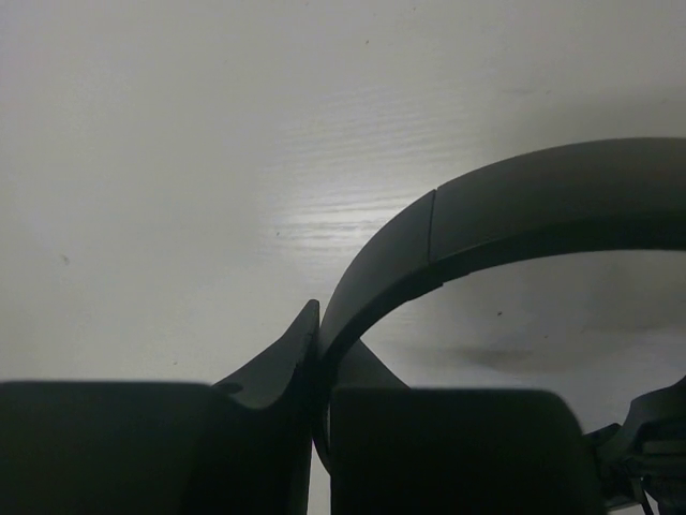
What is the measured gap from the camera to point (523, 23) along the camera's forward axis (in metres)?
0.185

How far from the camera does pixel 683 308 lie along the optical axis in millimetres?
178

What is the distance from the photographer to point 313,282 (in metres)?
0.240

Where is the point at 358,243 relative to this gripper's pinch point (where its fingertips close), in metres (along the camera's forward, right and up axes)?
(0.078, 0.014, 0.027)

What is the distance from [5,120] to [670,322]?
1.443 feet

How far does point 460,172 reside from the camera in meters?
0.203

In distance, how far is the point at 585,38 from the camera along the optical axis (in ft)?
0.582

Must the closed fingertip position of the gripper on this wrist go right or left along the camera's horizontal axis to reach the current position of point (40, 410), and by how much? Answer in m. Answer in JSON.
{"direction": "left", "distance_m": 0.017}

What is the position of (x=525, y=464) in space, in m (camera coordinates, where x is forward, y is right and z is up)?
(0.030, 0.013, -0.014)

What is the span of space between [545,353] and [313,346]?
145 mm

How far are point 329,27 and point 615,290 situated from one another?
18.8 centimetres

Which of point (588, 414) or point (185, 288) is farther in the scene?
point (185, 288)

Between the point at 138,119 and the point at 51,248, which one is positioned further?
the point at 51,248

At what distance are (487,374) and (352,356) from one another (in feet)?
0.467

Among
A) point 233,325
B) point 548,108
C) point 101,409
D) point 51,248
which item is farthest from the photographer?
point 51,248

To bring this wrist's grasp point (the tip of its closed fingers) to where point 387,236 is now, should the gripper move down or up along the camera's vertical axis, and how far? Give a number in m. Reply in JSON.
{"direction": "up", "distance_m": 0.022}

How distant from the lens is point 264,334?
0.257 metres

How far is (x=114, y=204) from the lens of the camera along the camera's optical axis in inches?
11.30

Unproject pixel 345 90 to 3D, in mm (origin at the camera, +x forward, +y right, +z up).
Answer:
(218, 1, 89)

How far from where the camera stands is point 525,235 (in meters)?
0.061

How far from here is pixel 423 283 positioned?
0.233 feet

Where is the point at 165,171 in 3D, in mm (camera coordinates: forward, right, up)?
(267, -113, 58)

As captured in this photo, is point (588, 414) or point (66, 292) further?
point (66, 292)

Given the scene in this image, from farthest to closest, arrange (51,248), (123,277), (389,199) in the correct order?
1. (51,248)
2. (123,277)
3. (389,199)

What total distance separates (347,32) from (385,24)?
0.065 feet

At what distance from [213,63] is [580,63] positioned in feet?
0.628

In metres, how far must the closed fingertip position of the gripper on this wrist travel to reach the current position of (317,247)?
0.090
